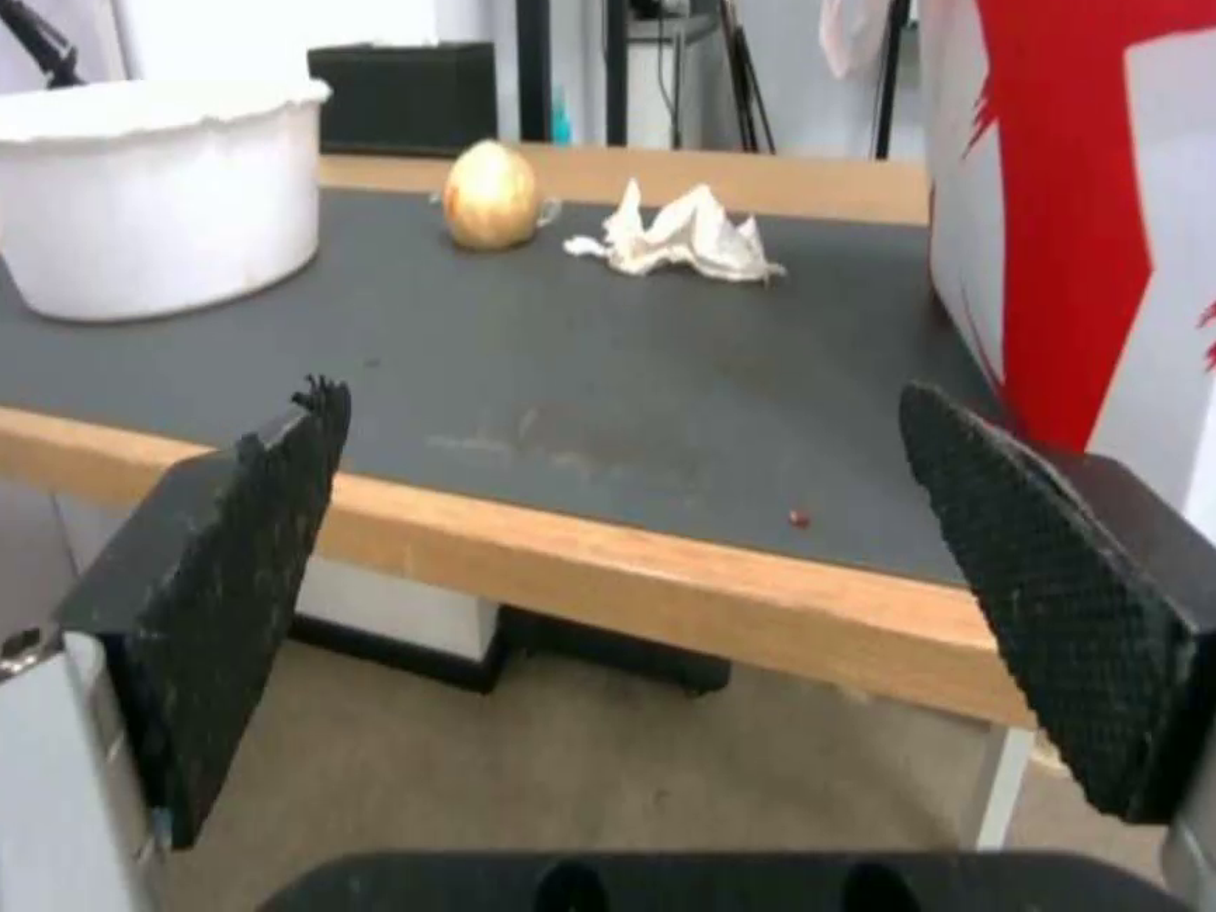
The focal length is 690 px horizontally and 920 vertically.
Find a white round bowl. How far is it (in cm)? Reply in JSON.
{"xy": [145, 197], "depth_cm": 40.3}
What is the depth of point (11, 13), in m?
0.87
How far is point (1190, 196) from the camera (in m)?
0.18
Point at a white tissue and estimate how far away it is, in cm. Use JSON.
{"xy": [692, 235], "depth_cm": 48.6}
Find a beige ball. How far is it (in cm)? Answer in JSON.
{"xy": [492, 200], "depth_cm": 51.3}
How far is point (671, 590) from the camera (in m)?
0.26
